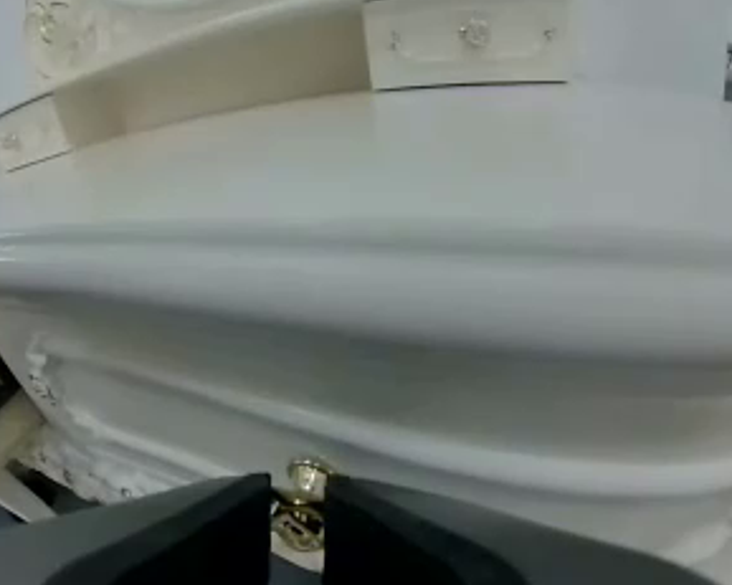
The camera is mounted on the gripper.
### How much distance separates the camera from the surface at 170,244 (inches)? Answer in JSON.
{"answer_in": 2.8}

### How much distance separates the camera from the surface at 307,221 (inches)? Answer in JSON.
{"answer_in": 2.6}

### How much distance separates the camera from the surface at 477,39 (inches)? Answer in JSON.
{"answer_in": 10.6}

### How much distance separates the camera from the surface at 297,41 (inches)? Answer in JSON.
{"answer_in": 13.0}

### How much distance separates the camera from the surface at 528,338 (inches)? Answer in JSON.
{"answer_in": 2.2}

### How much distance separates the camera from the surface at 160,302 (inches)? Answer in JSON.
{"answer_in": 2.9}

